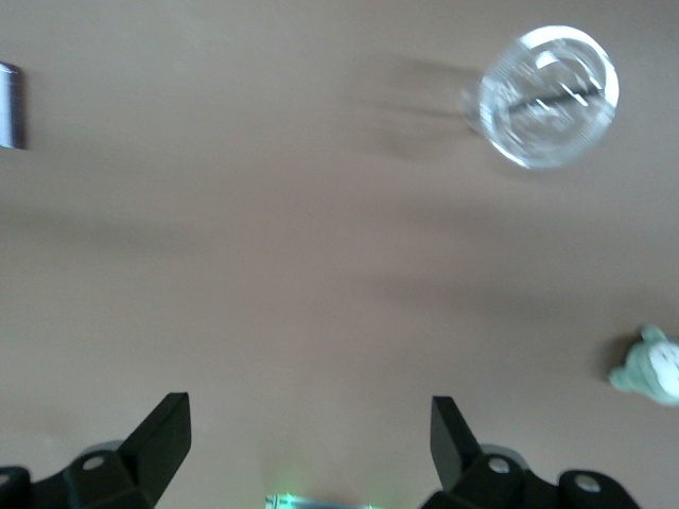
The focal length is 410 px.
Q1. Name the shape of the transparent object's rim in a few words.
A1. round

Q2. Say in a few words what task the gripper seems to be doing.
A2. reaching for objects on a surface

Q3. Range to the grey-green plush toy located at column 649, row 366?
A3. The z-distance from the camera to the grey-green plush toy located at column 649, row 366 is 0.496 m.

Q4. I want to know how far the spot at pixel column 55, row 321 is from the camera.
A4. The camera sees the spot at pixel column 55, row 321 at a depth of 0.539 m.

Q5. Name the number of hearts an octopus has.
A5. three

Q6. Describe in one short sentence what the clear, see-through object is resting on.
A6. The clear object is on a plain, pale surface.

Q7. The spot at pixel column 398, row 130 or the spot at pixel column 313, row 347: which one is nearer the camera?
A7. Comparing the spot at pixel column 398, row 130 and the spot at pixel column 313, row 347, the smaller distance from the camera belongs to the spot at pixel column 398, row 130.

